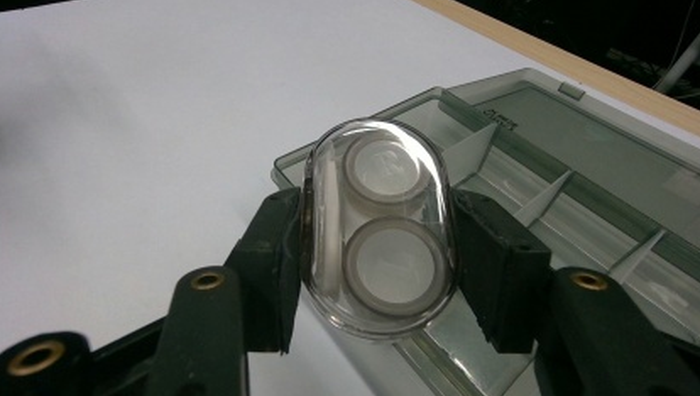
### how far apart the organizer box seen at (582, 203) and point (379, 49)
The distance separating the organizer box seen at (582, 203) and point (379, 49) is roughly 9.3 in.

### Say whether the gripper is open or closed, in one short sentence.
The gripper is closed on a clear item.

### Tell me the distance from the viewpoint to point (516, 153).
The image puts point (516, 153) at a depth of 8.8 in.

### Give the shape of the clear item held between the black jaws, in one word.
Oval

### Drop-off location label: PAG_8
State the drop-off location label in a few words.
PAG_8

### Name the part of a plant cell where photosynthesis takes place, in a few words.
The chloroplast

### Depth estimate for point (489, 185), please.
Along the camera's viewing axis, point (489, 185) is 9.5 in out.

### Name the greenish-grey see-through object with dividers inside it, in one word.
Box

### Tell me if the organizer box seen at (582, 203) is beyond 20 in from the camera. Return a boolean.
False

